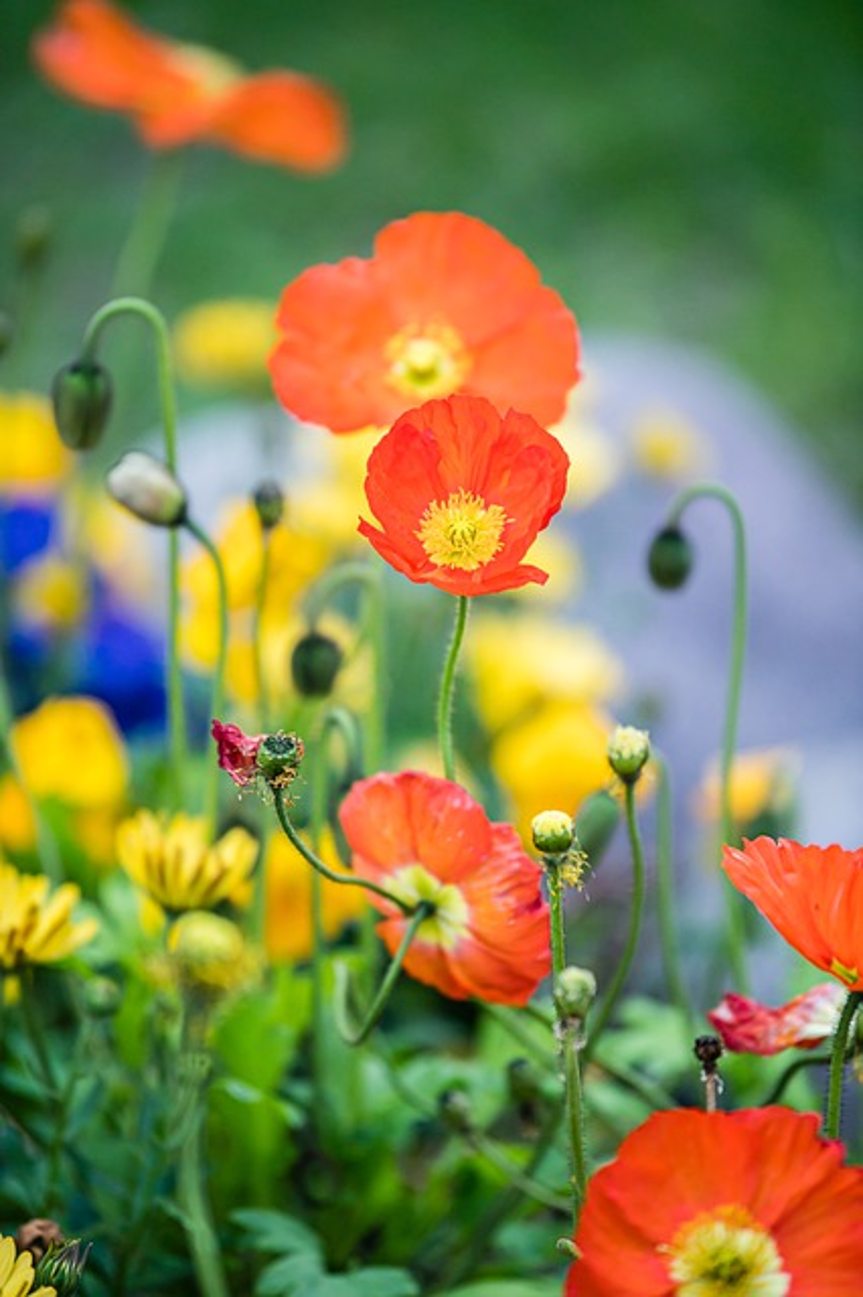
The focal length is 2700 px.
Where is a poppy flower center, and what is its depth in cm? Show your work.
Pixel: (442, 904)
Edge pixels: (404, 868), (460, 937)
Size in the image = √((460 − 404)² + (937 − 868)²) = 89 px
Actual size ≈ 1.8 cm
Distance from the camera = focal length × actual size ÷ size in the image = 2700 × 1.8 ÷ 89 = 54.6 cm
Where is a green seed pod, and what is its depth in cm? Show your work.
Pixel: (82, 404)
Edge pixels: (80, 448), (84, 361)
Size in the image = √((84 − 80)² + (448 − 361)²) = 87 px
Actual size ≈ 2.1 cm
Distance from the camera = focal length × actual size ÷ size in the image = 2700 × 2.1 ÷ 87 = 65.2 cm
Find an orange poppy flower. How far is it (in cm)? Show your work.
Pixel: (424, 327)
Edge pixels: (274, 351), (570, 315)
Size in the image = √((570 − 274)² + (351 − 315)²) = 298 px
Actual size ≈ 6.5 cm
Distance from the camera = focal length × actual size ÷ size in the image = 2700 × 6.5 ÷ 298 = 58.9 cm
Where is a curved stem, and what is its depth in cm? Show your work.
Pixel: (730, 706)
Edge pixels: (722, 487), (742, 989)
Size in the image = √((742 − 722)² + (989 − 487)²) = 502 px
Actual size ≈ 12.5 cm
Distance from the camera = focal length × actual size ÷ size in the image = 2700 × 12.5 ÷ 502 = 67.2 cm
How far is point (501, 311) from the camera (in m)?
0.59
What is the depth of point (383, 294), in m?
0.59
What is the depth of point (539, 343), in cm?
58.5
